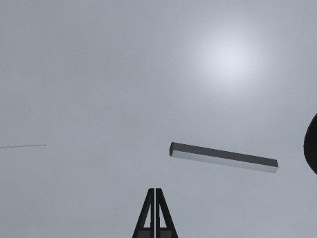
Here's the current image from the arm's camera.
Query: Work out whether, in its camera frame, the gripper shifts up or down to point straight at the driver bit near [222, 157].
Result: up
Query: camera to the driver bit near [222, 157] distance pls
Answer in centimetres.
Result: 14
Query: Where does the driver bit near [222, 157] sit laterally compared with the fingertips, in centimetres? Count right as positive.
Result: 4
